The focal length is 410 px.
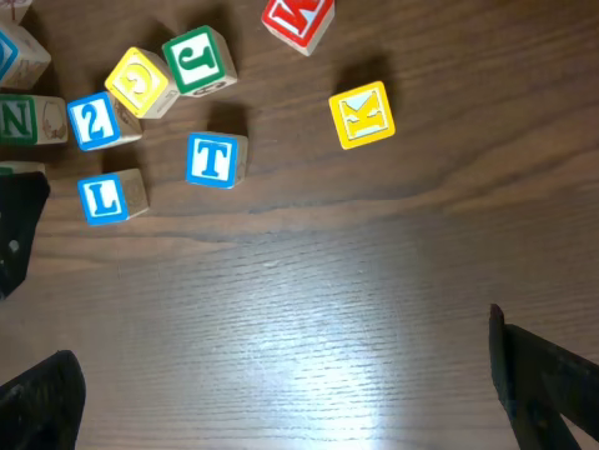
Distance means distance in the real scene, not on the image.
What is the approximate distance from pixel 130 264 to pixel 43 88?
13.8 centimetres

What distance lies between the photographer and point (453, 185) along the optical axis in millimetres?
262

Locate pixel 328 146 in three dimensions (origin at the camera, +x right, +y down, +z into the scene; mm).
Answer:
(18, -50, 263)

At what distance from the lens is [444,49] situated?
0.243 meters

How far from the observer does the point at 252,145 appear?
0.267 meters

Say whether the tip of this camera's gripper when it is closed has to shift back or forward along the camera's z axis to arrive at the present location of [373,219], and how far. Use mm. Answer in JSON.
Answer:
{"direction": "forward", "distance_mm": 177}

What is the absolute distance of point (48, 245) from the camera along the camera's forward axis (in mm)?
299

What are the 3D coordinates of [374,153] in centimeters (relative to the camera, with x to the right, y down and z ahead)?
(4.8, -4.6, 26.1)

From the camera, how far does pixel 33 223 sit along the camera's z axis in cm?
24.3

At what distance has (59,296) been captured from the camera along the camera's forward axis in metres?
0.309

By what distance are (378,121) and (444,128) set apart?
0.053m

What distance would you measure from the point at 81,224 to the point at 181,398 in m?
0.158

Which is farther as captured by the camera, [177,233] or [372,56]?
[177,233]

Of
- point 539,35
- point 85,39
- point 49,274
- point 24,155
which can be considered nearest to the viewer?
point 539,35

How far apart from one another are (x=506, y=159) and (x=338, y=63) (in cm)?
11.8

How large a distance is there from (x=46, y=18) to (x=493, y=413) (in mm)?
413

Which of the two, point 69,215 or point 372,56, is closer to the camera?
point 372,56

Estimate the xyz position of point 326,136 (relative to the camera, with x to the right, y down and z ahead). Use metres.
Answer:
(0.017, -0.057, 0.261)

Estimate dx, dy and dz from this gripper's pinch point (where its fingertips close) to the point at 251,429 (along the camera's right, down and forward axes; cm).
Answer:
(-3.2, 12.9, 22.6)

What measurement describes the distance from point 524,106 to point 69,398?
268 millimetres

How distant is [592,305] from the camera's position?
0.272 meters

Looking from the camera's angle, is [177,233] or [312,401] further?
[312,401]

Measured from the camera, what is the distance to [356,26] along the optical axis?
0.801ft

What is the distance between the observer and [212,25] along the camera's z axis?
25.0cm

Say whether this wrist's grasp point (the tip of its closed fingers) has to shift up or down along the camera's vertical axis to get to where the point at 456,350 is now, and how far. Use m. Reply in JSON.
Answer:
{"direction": "down", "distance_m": 0.053}

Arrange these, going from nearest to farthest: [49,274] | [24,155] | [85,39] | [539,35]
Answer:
[539,35]
[85,39]
[24,155]
[49,274]

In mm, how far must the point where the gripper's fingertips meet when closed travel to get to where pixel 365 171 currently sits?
189
